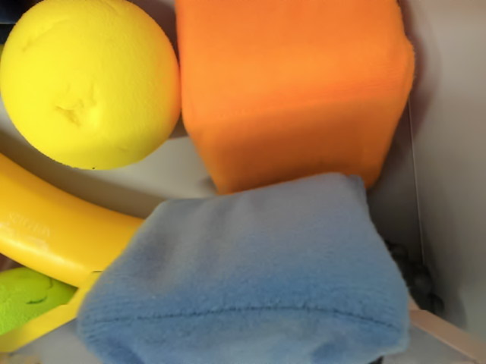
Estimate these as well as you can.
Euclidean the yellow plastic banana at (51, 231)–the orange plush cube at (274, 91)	0.10 meters
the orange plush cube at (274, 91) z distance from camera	0.12 meters
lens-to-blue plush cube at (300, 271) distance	0.08 meters
